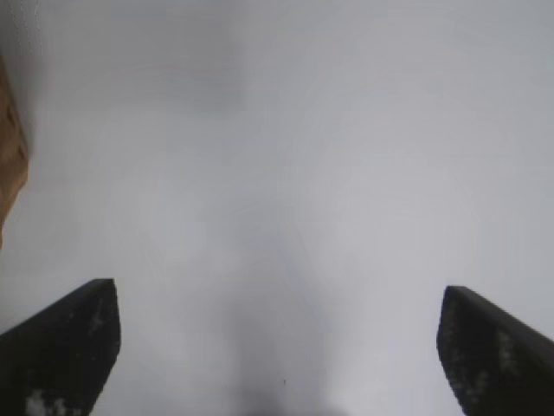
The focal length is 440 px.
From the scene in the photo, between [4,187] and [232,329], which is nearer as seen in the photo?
[4,187]

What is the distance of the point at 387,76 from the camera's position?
28.0cm

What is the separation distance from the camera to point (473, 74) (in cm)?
28.1

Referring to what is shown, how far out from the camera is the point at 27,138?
0.287 m

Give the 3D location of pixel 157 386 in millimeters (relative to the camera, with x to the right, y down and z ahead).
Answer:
(-91, 139, 330)

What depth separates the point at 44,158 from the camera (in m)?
0.290

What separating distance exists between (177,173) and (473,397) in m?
0.230

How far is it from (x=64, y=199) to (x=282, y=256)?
151mm

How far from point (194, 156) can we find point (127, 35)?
0.083m

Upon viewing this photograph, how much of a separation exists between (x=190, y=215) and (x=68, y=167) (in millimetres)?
84

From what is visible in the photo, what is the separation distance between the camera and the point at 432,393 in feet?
1.094

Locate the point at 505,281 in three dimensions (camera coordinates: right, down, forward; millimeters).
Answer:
(158, 58, 314)

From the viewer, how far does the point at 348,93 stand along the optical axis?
0.283 metres

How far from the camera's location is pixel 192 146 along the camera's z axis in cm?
29.0

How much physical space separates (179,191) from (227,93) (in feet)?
0.237

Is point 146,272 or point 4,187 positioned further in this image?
point 146,272

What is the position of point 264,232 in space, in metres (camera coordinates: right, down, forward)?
(-0.011, 0.024, 0.304)

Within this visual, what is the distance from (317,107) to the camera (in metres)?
0.284

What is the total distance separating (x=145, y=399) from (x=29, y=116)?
216 millimetres

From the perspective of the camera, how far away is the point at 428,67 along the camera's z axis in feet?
0.916
